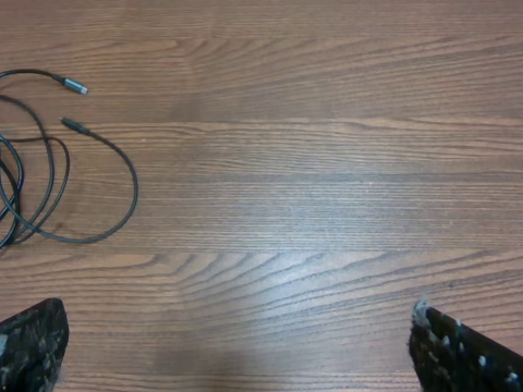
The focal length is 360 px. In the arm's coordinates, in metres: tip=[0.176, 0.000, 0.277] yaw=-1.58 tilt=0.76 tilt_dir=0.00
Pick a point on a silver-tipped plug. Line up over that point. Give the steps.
Silver-tipped plug: at (72, 85)
Spot straight below the gripper: (243, 311)
Offset right in the picture: about -0.218 m
Offset up in the picture: about 0.266 m
Picture right, in the arm's axes = (cos(yaw), sin(yaw)) = (cos(-1.58), sin(-1.58)) = (-0.009, -1.000)
Picture up, in the arm's axes = (-sin(yaw), cos(yaw)) = (1.000, -0.009)
Move = offset right * picture right + offset up * picture up = -0.218 * (-0.009, -1.000) + 0.266 * (1.000, -0.009) = (0.268, 0.216) m
New position = tip + move = (0.176, 0.000) + (0.268, 0.216) = (0.444, 0.216) m
Distance to move = sqrt(0.268^2 + 0.216^2) = 0.344 m
Lined up before moving (within 0.02 m)? 0.344 >= 0.02, so no
